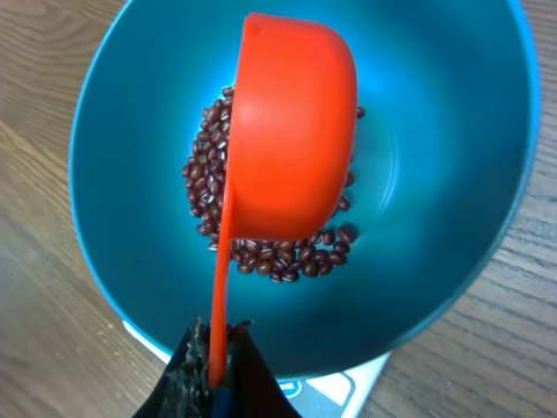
<question>Please say whether the bright orange plastic scoop at pixel (293, 127) lies to the right of the robot's hand.
(A) Yes
(B) No</question>
<answer>A</answer>
<question>the blue bowl at pixel (442, 51) less than 8 centimetres from the end effector fingertips
(A) No
(B) Yes</question>
<answer>A</answer>
<question>Horizontal and vertical move so the jaws point at the white scale at pixel (331, 395)?
(A) 5.0 centimetres to the right, then 8.7 centimetres down
(B) 5.0 centimetres to the left, then 8.7 centimetres up
(C) 5.0 centimetres to the left, then 8.7 centimetres down
(D) 5.0 centimetres to the right, then 8.7 centimetres up</question>
<answer>A</answer>
